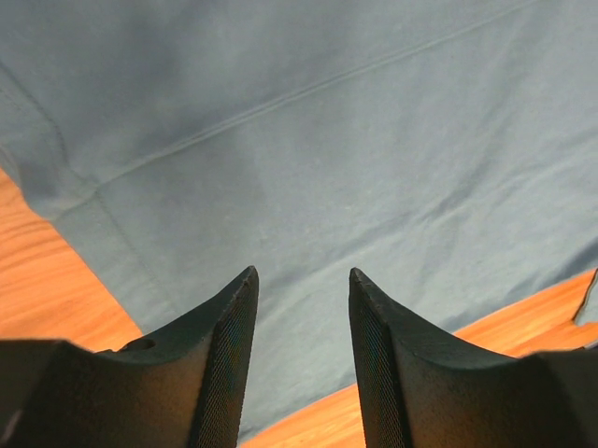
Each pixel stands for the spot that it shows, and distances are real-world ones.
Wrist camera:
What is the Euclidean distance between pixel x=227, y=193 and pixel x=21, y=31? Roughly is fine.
approximately 10 cm
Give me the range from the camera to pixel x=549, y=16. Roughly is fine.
approximately 19 cm
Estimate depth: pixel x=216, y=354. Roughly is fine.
approximately 8 cm
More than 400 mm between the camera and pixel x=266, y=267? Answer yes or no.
no
